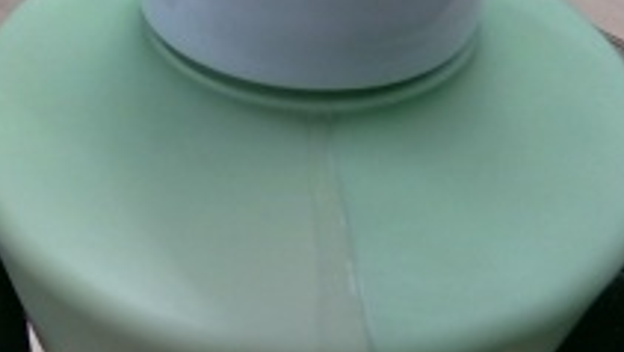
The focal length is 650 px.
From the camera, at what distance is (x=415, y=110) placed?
0.068 m

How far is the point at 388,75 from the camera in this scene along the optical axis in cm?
6.4

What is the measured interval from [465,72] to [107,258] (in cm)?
4.3

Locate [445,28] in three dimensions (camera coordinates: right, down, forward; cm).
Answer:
(1.2, -1.4, 6.4)

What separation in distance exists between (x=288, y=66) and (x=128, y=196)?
0.063 feet

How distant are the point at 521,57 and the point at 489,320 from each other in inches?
1.34

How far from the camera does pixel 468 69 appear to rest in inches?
2.90

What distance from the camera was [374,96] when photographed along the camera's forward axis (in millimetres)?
67

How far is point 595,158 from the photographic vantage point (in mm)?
69

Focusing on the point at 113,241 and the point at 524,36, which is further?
the point at 524,36

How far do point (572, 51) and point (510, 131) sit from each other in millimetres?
17

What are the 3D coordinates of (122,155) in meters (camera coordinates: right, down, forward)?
(-0.018, -0.002, 0.061)

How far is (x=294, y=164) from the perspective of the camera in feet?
0.200

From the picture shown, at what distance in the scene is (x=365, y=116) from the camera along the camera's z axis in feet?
0.215

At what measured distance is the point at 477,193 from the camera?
0.208ft

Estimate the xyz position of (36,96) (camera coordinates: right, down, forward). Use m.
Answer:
(-0.029, -0.009, 0.066)

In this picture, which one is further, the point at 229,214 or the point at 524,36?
the point at 524,36

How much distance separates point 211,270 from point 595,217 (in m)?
0.037

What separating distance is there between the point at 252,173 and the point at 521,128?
2.9cm

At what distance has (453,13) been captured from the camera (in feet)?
0.210
